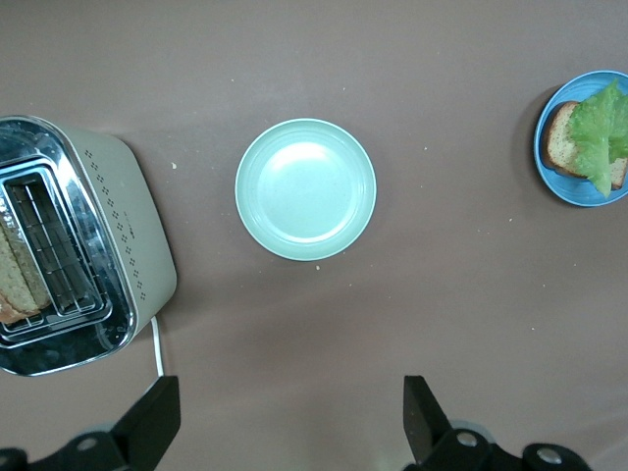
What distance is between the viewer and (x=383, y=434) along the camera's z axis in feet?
2.076

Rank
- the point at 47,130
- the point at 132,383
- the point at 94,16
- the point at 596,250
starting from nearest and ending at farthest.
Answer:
the point at 47,130, the point at 94,16, the point at 132,383, the point at 596,250

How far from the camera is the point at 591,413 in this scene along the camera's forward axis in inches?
26.15

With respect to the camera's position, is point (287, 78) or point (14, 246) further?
point (287, 78)

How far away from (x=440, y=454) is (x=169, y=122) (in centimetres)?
53.4

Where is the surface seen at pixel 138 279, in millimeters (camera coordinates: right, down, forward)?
(-194, 43, 412)

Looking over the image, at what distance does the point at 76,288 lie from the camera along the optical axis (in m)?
0.391

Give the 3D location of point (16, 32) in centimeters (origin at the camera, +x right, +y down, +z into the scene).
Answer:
(-38.8, -26.7, 48.9)

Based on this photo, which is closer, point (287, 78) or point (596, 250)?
point (287, 78)

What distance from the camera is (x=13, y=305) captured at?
338mm

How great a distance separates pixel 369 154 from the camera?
0.557m

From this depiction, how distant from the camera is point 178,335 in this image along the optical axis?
573mm

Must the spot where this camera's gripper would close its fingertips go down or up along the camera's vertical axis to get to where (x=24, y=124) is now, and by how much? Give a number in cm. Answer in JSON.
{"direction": "up", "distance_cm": 16.8}

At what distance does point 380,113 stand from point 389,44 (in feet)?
0.312

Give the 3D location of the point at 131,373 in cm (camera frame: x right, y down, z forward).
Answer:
(-28.2, 20.4, 57.5)

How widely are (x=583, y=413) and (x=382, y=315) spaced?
415 mm

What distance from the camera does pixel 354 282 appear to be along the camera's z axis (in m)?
0.586

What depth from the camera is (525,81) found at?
1.845 ft

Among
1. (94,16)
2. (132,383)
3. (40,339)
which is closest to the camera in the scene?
(40,339)

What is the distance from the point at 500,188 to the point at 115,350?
22.22 inches

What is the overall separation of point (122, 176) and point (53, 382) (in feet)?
1.160

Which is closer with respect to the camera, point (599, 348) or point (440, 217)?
point (440, 217)

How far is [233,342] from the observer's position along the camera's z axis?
1.912 ft

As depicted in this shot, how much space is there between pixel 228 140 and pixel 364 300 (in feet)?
1.027

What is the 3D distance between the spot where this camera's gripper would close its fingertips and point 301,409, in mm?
495

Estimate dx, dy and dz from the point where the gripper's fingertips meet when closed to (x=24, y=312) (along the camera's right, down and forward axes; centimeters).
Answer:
(-26.2, 0.5, 18.5)

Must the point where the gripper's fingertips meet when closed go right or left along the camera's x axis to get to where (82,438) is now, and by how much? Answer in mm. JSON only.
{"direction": "left", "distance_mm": 54}
